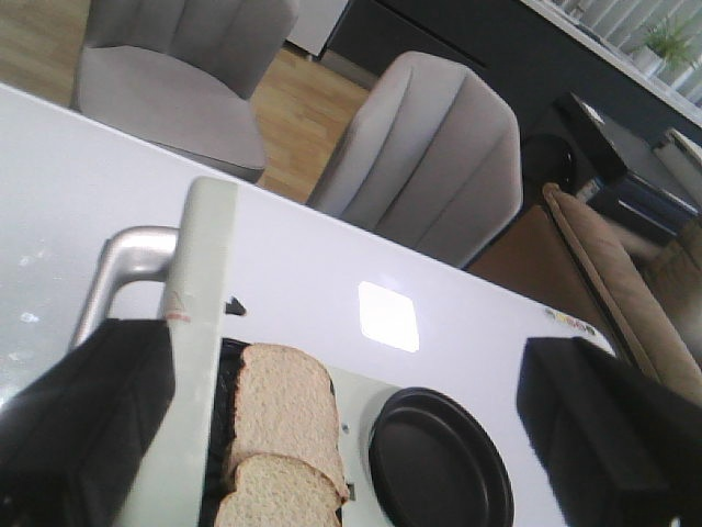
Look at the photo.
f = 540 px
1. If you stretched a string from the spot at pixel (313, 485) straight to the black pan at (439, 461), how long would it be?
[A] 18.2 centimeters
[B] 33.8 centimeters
A
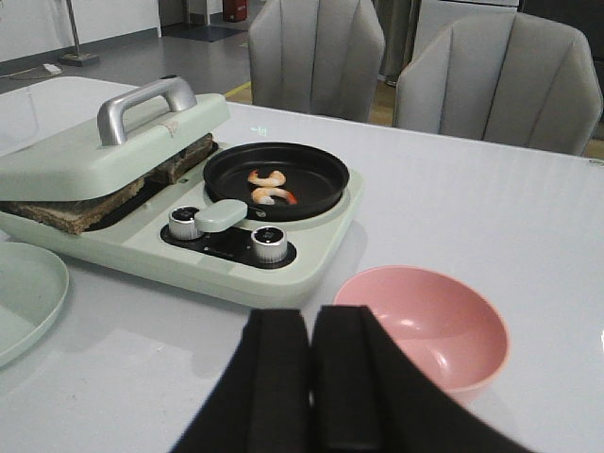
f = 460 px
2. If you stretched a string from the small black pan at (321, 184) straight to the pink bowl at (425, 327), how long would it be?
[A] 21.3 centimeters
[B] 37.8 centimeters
A
